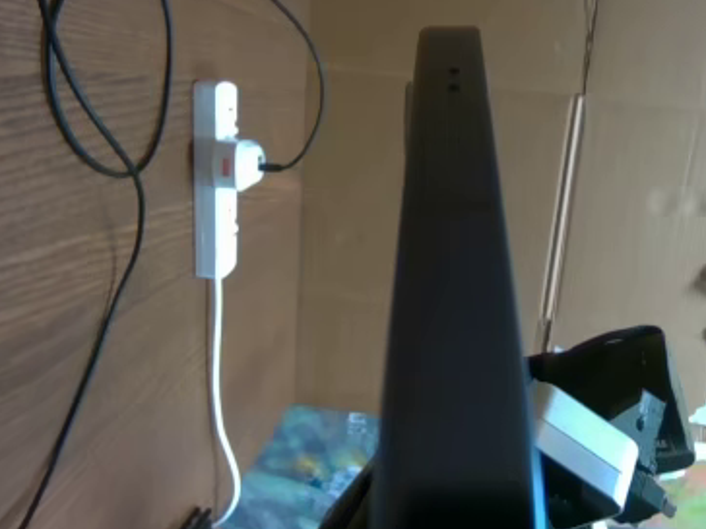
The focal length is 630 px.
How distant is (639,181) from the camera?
964 millimetres

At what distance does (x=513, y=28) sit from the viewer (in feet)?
3.119

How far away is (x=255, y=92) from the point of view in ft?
2.703

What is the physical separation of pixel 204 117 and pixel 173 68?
0.060 metres

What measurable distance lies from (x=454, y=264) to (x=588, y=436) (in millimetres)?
135

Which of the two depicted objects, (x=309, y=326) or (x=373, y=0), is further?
(x=309, y=326)

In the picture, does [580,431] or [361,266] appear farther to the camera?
[361,266]

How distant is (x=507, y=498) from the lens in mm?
62

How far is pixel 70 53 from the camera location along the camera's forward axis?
1.550ft

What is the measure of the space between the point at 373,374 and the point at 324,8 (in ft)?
2.054

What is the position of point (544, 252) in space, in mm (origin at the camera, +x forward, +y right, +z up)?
(1027, 322, 20)

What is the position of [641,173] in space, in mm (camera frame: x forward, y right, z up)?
(960, 466, 148)

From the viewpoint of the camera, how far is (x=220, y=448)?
0.845m

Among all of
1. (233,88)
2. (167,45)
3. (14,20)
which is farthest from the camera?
(233,88)

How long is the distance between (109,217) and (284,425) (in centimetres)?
75.8

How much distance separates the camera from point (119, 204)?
0.556 metres

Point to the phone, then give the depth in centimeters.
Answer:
(458, 295), 8.3 centimeters

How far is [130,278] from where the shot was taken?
587mm

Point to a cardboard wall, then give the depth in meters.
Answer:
[654, 121], 0.936 meters
